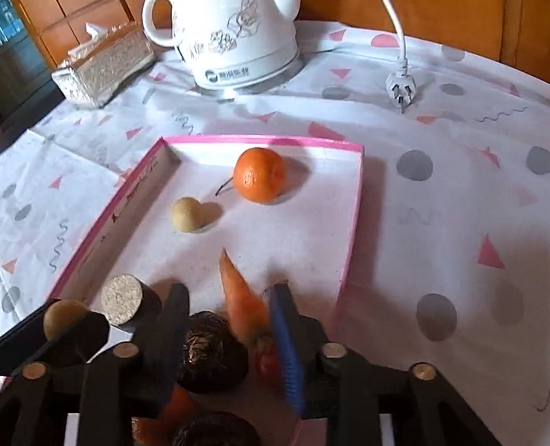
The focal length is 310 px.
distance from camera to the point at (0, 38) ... 219 centimeters
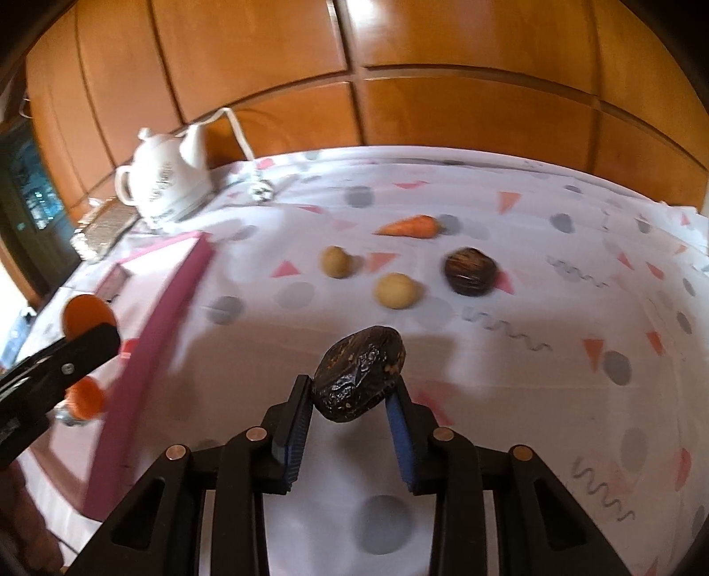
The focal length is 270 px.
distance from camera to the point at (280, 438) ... 8 centimeters
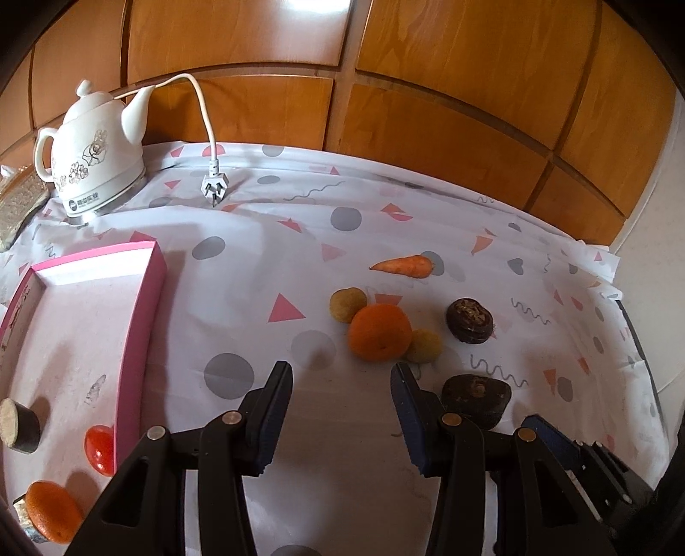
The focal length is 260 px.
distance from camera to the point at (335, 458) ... 13 centimeters
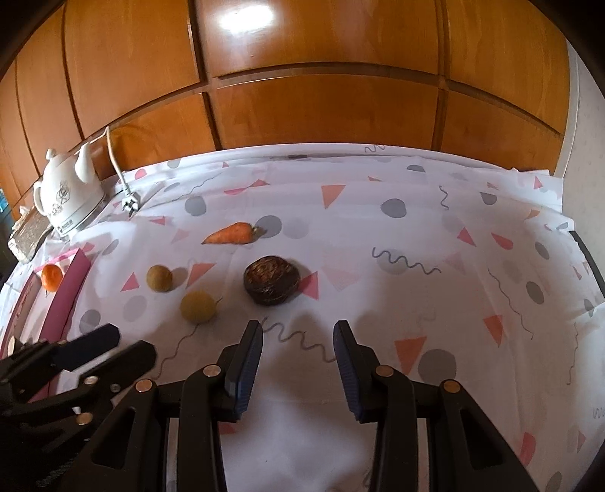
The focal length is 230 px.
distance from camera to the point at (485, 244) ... 20 centimeters
